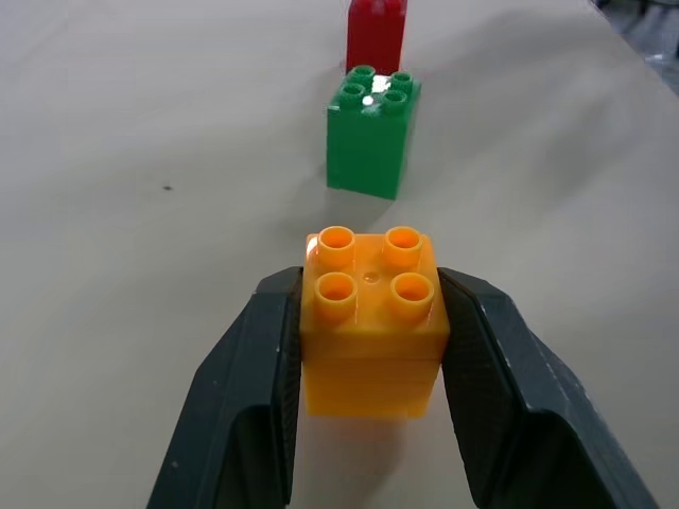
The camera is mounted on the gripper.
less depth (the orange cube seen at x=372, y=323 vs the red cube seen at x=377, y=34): The orange cube.
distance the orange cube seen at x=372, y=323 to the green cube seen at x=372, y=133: 94 mm.
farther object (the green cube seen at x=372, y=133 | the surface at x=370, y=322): The green cube seen at x=372, y=133.
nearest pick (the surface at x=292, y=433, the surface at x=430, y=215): The surface at x=292, y=433.
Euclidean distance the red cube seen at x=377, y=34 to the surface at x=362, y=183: 91 mm.
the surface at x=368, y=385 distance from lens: 97 mm.
